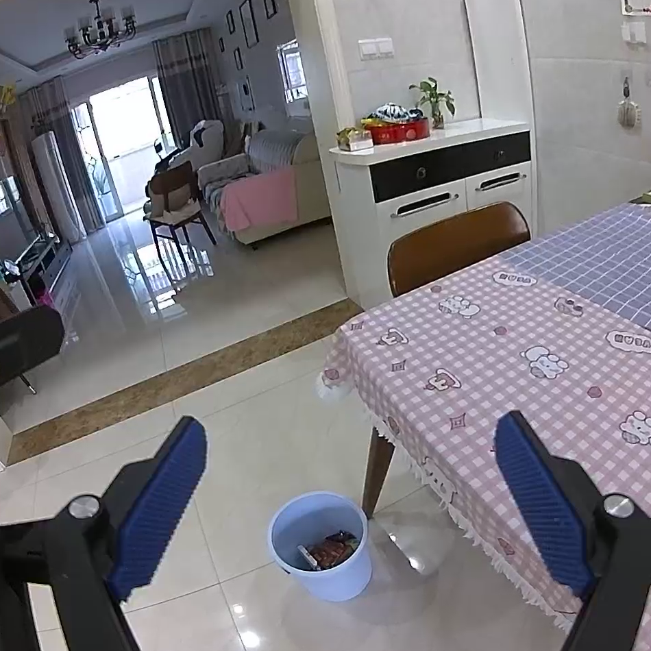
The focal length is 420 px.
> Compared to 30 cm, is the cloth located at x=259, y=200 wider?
Yes.
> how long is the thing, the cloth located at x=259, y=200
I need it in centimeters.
60 cm.
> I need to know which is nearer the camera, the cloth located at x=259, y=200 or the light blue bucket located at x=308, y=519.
The light blue bucket.
